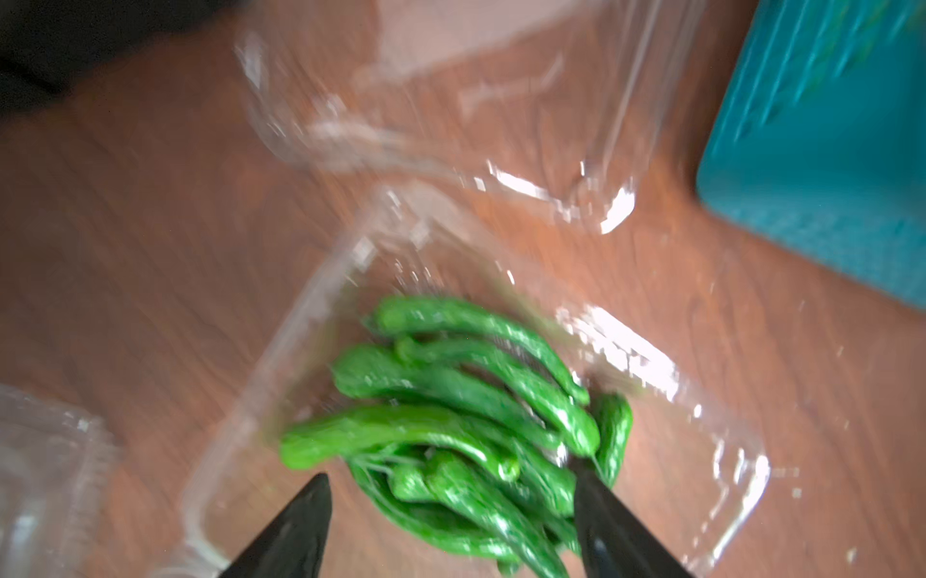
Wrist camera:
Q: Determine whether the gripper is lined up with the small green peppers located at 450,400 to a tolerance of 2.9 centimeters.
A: yes
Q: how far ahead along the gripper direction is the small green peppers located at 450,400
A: That'd be 4.1 centimeters.
